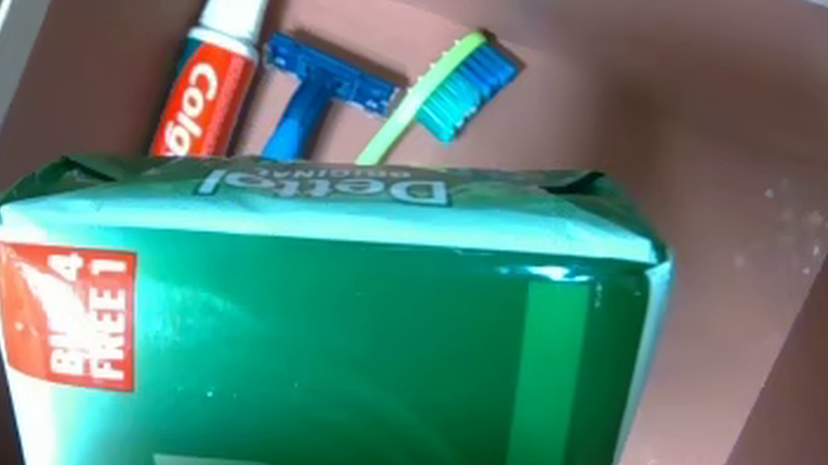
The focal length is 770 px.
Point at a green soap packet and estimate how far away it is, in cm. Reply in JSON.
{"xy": [329, 345], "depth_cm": 5.8}
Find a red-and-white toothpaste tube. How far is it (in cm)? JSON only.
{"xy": [220, 57], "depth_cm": 21.8}
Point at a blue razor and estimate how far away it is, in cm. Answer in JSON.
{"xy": [329, 79], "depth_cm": 22.2}
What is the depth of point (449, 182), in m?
0.066
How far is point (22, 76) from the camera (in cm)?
16.7
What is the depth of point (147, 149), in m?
0.232
